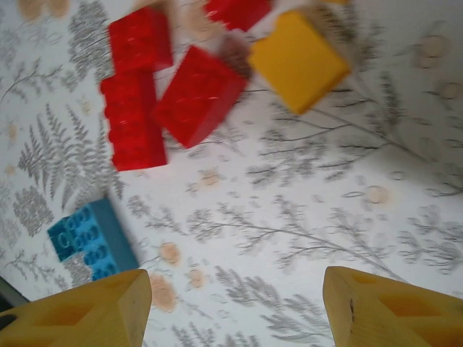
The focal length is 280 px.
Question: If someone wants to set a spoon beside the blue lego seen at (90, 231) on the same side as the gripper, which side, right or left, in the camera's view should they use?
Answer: right

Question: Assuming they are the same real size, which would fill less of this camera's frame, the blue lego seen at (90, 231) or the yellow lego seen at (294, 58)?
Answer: the blue lego

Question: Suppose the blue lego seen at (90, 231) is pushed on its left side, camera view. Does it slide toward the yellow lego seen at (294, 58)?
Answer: yes

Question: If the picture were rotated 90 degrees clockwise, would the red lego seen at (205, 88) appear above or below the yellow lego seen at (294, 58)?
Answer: above

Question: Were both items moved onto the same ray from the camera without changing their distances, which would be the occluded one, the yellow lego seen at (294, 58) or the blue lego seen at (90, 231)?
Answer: the blue lego

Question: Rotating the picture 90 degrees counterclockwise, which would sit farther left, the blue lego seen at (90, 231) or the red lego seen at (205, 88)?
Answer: the red lego

